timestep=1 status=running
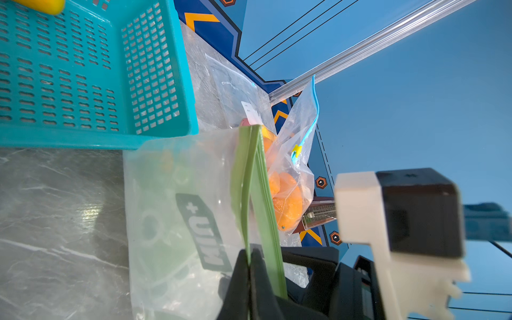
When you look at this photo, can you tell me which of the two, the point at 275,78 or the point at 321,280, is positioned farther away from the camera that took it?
point at 275,78

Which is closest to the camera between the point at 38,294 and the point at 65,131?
point at 65,131

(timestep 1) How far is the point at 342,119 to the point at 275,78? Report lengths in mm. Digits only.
316

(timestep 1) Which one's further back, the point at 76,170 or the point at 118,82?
point at 118,82

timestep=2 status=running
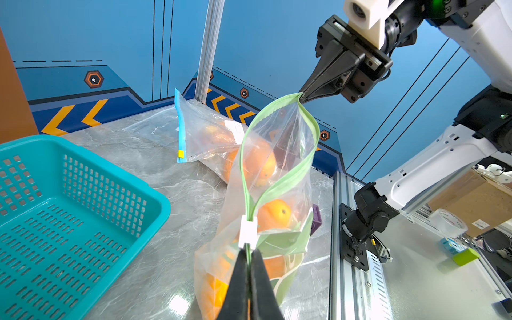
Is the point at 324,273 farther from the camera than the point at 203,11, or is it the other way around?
point at 203,11

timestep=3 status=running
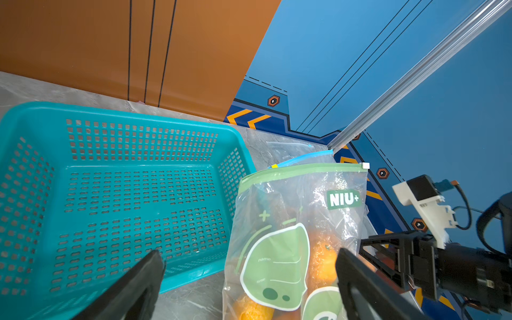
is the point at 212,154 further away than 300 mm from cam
yep

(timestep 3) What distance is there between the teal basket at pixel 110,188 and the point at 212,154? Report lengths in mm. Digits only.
205

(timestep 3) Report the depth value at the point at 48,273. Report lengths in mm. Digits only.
234

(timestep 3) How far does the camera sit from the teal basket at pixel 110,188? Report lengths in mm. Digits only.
323

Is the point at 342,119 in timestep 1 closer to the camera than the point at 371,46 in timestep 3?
nope

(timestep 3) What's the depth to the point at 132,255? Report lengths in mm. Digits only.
284

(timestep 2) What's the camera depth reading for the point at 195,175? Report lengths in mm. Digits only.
492

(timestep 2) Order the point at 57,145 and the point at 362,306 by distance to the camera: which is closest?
point at 57,145

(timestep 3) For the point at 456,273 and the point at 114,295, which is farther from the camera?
point at 456,273

